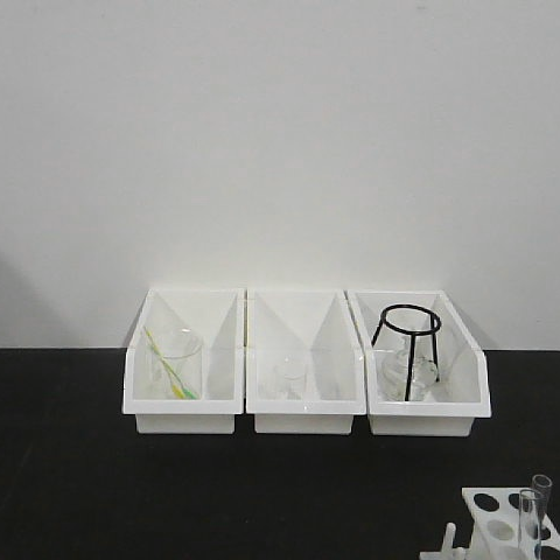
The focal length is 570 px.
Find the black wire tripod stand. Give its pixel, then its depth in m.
(406, 305), 0.910 m
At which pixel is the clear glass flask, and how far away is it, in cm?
(394, 373), 87.5 cm
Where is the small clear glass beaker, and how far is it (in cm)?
(289, 379), 87.5 cm
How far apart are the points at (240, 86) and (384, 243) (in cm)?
31.7
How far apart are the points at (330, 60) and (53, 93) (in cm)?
38.9
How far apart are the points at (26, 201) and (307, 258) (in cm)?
43.8
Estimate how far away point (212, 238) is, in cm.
88.7
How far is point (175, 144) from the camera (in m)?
0.826
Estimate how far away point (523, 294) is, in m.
0.922
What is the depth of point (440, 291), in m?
0.916
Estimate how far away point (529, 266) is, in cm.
90.7
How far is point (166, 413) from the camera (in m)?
0.739
